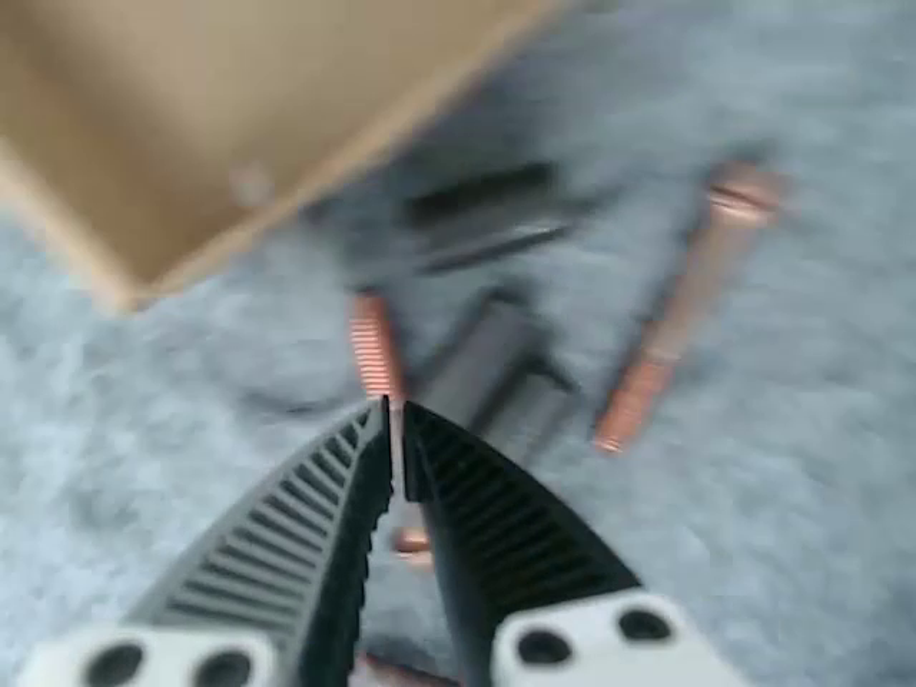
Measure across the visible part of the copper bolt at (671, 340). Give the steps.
True size ~ 7.5 cm
Endpoints: (616, 451), (758, 168)
Size in pixels = sqrt((758 - 616)**2 + (451 - 168)**2) = 317 px
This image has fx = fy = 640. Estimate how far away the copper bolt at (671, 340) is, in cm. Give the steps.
Distance from the camera = focal length * true size / size in pixels = 640 * 7.5 / 317 = 15.1 cm
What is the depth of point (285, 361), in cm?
16.4
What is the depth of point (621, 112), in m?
0.145
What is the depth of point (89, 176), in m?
0.125
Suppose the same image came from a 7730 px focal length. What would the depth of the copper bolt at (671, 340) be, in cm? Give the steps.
Distance from the camera = focal length * true size / size in pixels = 7730 * 7.5 / 317 = 182.9 cm
